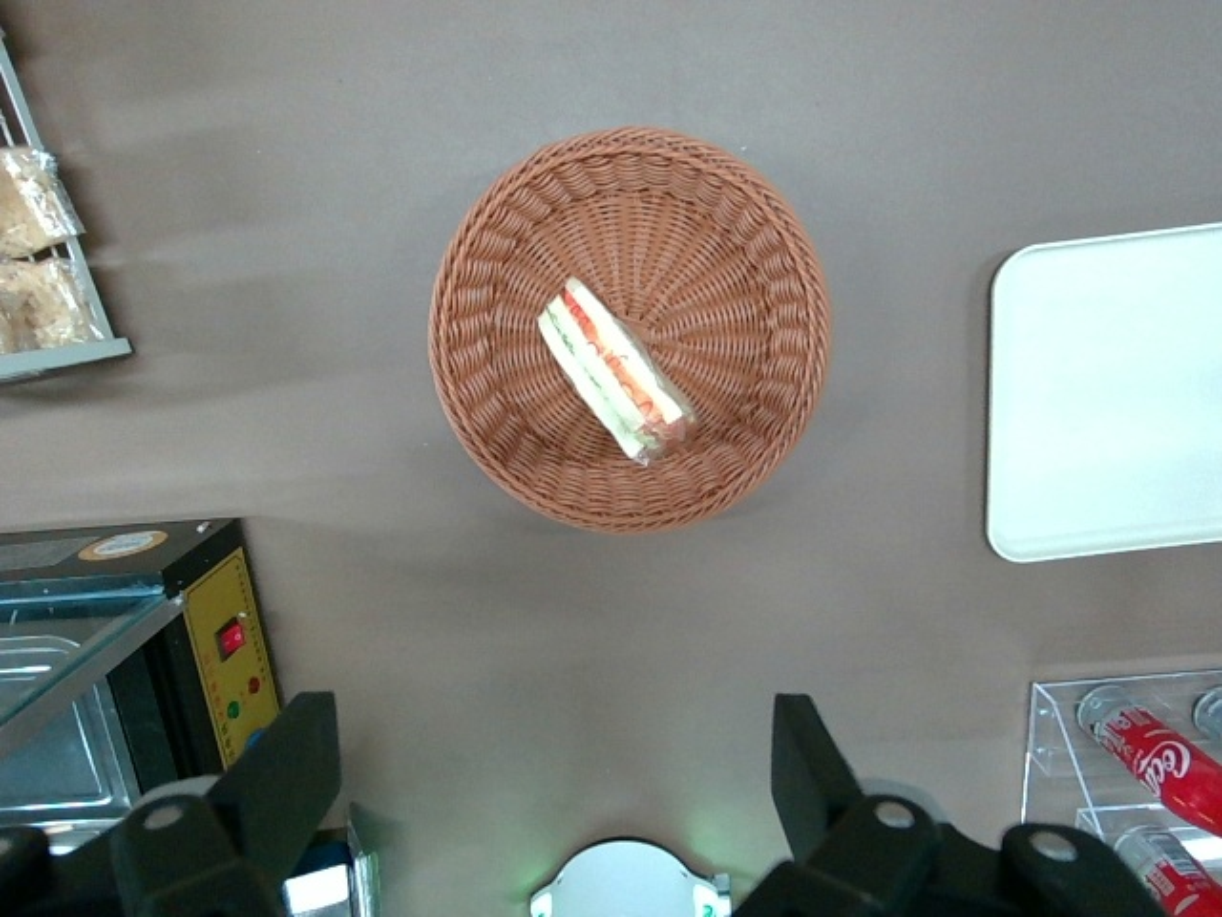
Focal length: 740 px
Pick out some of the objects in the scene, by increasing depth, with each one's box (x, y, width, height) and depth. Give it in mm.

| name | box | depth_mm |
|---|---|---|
| wrapped sandwich | [538, 279, 157, 185] | 489 |
| packaged bread | [0, 311, 19, 44] | 535 |
| packaged bread | [0, 258, 103, 92] | 535 |
| red soda bottle | [1077, 686, 145, 149] | 560 |
| brown wicker basket | [430, 128, 401, 405] | 560 |
| red soda bottle | [1115, 827, 107, 90] | 566 |
| white tray | [987, 224, 235, 338] | 607 |

